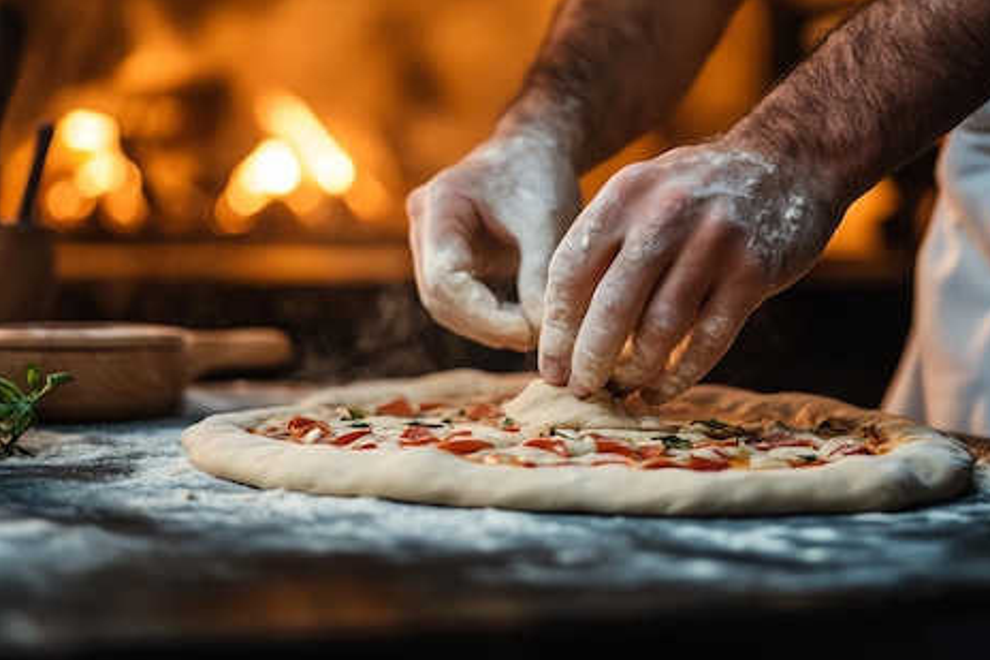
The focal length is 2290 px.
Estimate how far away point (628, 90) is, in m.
1.44
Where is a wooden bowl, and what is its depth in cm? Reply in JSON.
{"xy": [124, 364], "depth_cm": 130.3}
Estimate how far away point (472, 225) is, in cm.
127.7
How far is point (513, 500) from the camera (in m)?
0.99
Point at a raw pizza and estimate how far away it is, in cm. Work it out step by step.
Pixel: (585, 447)
Endpoints: (182, 434), (969, 460)
Size in the image = sqrt((969 - 182)^2 + (460 - 434)^2) = 787 px
Actual size: about 37.3 cm
Depth = focal length * actual size / size in the image = 2290 * 37.3 / 787 = 108.5 cm
